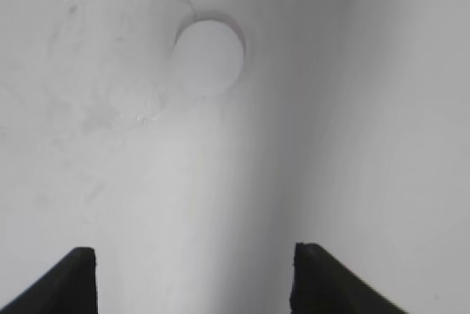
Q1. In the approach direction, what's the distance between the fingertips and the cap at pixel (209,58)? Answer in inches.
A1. 5.5 in

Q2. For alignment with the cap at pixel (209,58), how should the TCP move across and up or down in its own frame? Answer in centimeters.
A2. 1.1 cm right, 4.3 cm up

